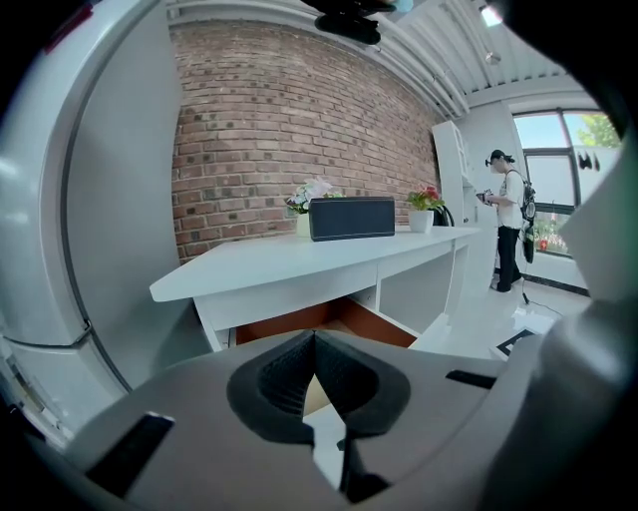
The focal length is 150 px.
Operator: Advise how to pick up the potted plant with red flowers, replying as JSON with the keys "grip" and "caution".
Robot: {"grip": "hold the pot around its sides", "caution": "keep it upright and avoid crushing the flowers"}
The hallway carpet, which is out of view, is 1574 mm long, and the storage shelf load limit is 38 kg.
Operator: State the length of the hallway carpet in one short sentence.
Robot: The hallway carpet is 1574 mm long.
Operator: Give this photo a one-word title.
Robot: Indoors
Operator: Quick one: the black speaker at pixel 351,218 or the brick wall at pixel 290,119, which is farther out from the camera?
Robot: The brick wall.
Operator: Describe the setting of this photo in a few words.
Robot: A bright room with a brick wall
